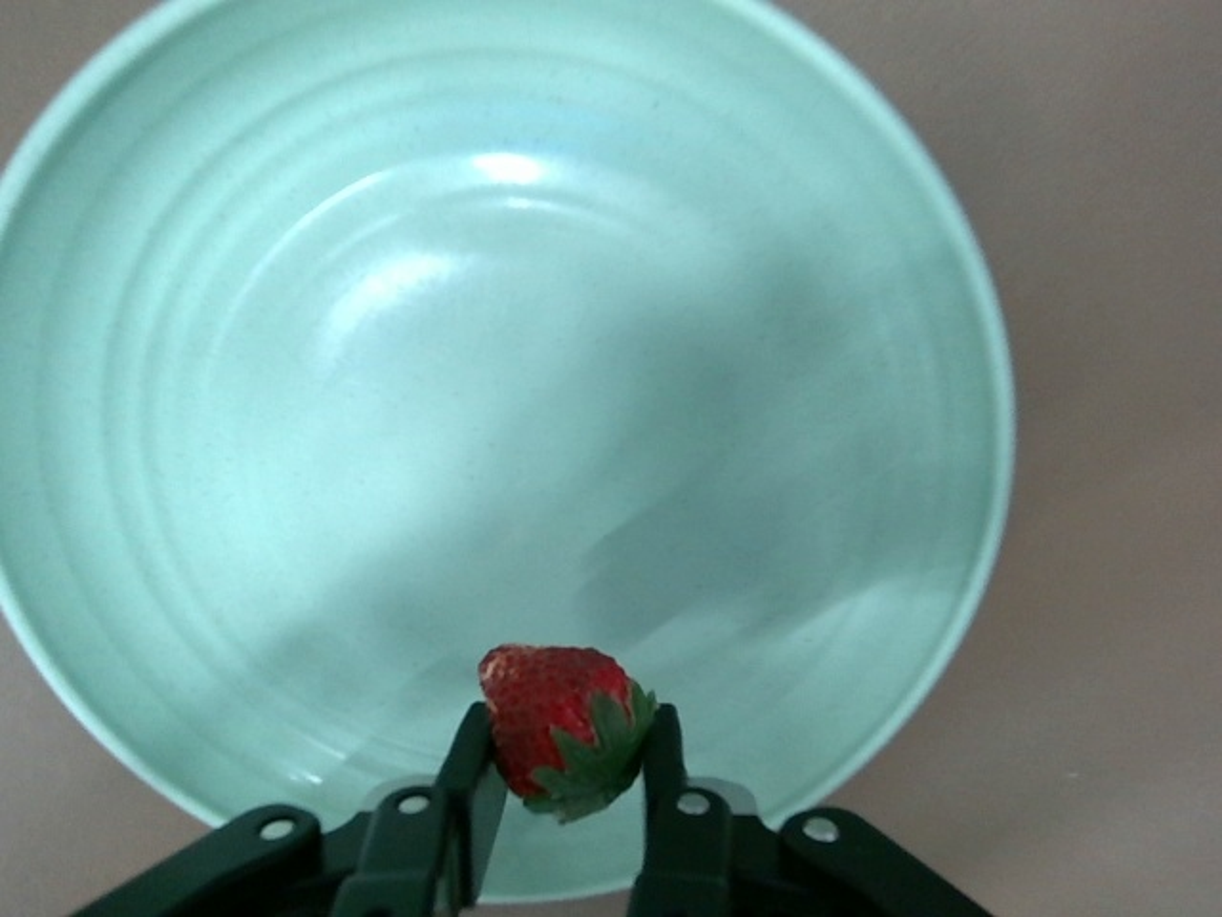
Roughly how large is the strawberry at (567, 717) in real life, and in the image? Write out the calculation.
True size ≈ 3.2 cm
Opposite edges: (563, 822), (570, 646)
Apparent size = √((570 - 563)² + (822 - 646)²) = 176 px
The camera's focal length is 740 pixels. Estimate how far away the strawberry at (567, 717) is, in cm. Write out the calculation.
Distance = focal length × true size / apparent size = 740 × 3.2 / 176 = 13.5 cm
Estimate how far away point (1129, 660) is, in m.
0.194
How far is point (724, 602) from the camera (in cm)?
17.3
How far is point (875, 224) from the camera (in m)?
0.137
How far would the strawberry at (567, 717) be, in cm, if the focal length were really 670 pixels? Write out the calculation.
Distance = focal length × true size / apparent size = 670 × 3.2 / 176 = 12.2 cm
